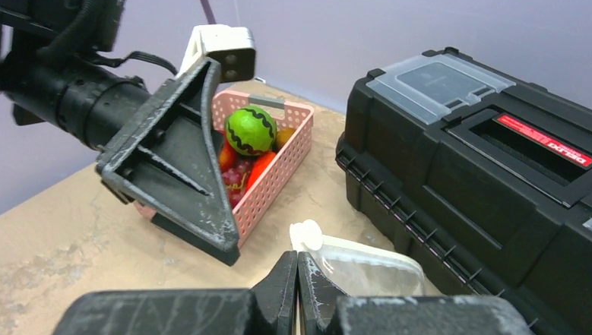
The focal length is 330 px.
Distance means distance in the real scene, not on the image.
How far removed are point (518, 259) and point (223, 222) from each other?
0.796ft

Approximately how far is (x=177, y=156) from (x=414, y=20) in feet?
1.579

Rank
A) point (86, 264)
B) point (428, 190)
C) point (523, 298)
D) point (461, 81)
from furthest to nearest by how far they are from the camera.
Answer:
point (86, 264) → point (461, 81) → point (428, 190) → point (523, 298)

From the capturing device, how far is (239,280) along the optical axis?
0.448m

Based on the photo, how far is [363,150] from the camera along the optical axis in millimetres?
423

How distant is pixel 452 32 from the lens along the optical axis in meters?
0.504

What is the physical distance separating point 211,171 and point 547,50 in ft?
1.572

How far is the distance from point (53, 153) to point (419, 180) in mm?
654

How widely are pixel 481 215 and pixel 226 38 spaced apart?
266 mm

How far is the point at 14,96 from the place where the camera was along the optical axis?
0.766 feet

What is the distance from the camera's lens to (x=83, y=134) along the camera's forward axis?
237 millimetres

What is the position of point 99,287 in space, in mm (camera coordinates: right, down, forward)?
(-276, 168, 459)

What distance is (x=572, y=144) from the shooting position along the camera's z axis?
0.294m

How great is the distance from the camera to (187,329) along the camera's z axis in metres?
0.031

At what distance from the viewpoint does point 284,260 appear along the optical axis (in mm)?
125

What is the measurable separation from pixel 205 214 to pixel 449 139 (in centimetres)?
23.8

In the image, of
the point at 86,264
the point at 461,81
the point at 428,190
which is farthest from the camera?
the point at 86,264

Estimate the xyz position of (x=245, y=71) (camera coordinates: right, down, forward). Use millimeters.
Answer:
(-43, -83, 288)

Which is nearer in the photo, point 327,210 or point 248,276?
point 248,276

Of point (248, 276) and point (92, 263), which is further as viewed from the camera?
point (92, 263)

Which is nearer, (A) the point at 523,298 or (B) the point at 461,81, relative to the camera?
(A) the point at 523,298

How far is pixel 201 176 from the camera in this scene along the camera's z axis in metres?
0.204

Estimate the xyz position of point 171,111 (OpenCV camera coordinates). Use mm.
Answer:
(-77, -35, 206)
